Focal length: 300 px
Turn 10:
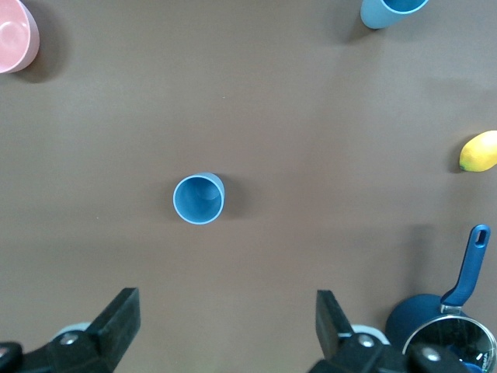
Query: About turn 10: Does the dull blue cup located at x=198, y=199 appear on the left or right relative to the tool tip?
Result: Confirmed: left.
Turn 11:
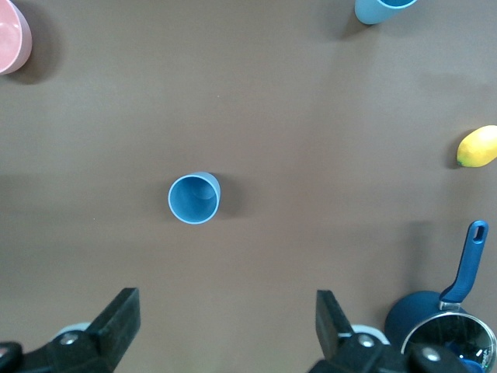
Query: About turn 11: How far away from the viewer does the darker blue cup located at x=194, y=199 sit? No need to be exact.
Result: Close to 557 millimeters.
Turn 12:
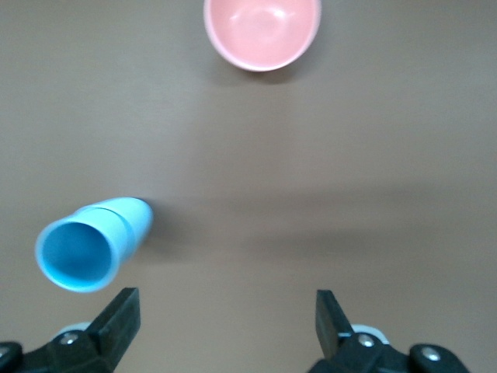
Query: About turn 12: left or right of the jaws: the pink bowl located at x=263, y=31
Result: Right, no doubt.
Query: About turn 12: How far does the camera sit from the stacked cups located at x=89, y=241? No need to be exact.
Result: Around 370 millimeters.
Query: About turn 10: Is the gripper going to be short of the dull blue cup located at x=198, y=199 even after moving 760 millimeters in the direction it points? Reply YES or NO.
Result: NO.
